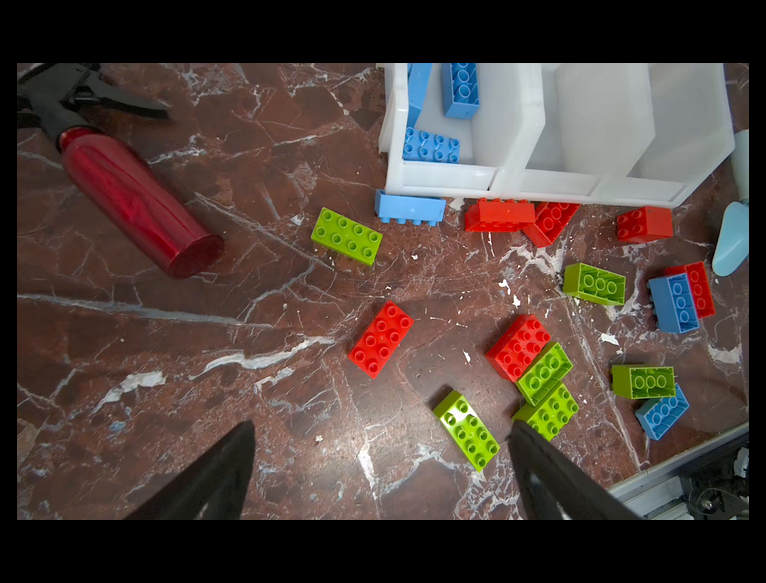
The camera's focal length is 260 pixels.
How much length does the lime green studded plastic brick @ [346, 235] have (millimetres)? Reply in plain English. I'd say 64 millimetres.
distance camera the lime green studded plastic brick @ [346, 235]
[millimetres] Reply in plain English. Around 250 millimetres.
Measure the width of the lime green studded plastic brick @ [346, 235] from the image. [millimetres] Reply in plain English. Around 32 millimetres across.
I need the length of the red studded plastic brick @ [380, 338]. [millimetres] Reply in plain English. About 63 millimetres, I think.
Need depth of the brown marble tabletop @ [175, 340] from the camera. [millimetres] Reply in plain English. 224 millimetres from the camera.
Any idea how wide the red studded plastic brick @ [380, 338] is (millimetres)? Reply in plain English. 32 millimetres
